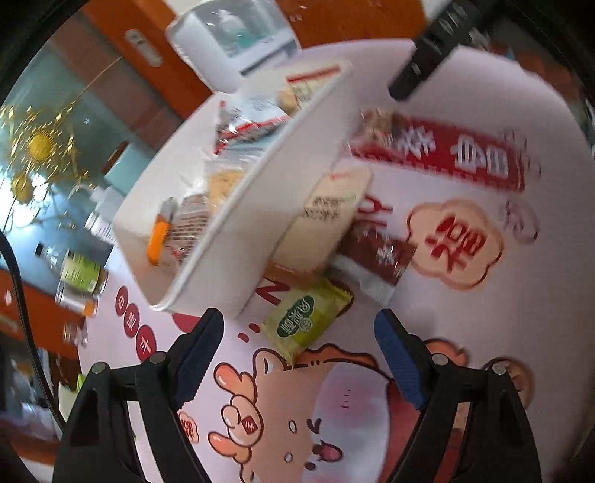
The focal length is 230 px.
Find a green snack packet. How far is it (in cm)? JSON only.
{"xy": [306, 312], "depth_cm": 16.6}
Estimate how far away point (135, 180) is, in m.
0.369
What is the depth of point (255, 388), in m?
0.169
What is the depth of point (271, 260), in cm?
19.5
